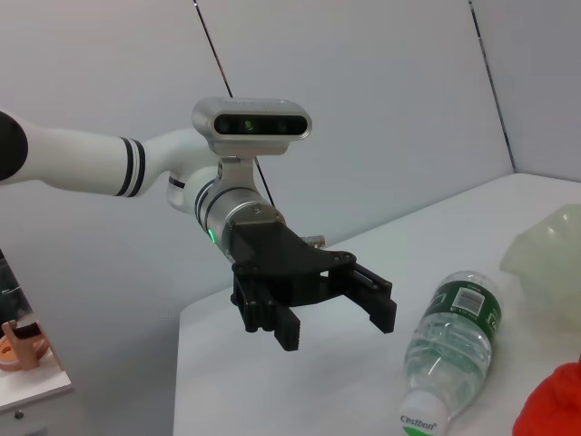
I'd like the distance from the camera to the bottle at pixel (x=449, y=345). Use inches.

16.3

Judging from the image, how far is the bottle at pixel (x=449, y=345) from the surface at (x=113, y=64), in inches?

24.9

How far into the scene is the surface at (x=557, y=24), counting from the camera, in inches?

27.8

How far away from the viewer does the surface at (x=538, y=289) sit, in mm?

492

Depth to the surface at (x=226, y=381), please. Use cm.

59.0

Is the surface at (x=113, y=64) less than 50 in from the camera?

Yes.

